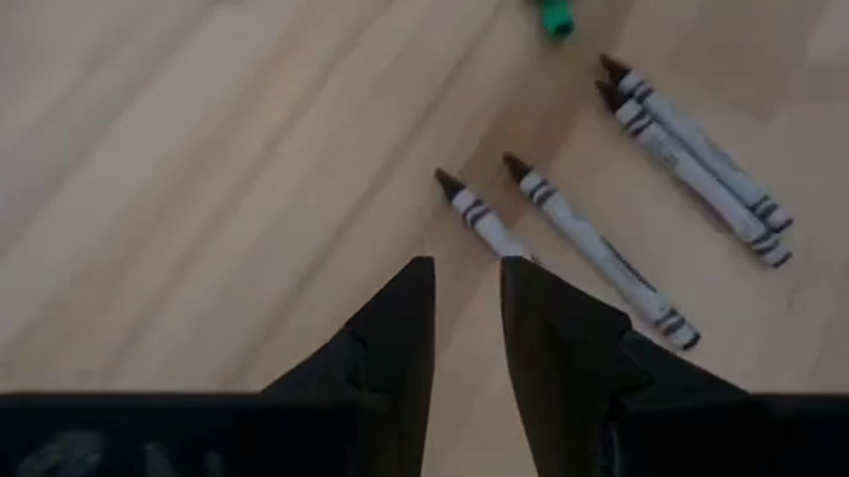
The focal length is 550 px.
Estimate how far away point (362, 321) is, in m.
0.08
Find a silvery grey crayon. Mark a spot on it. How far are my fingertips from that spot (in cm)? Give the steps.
Where the fingertips would meet: at (479, 287), depth ≈ 11.0 cm
Silvery grey crayon: at (650, 304), depth ≈ 19.0 cm
Ahead = object depth − fingertip depth = 19.0 − 11.0 = 8.0 cm
Right of the fingertips ≈ 6.6 cm
Down from the fingertips ≈ 2.0 cm
Distance = √(ahead² + right² + down²) = √(8.0² + 6.6² + 2.0²) = 10.6 cm
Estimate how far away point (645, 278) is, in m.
0.19
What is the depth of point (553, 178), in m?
0.20
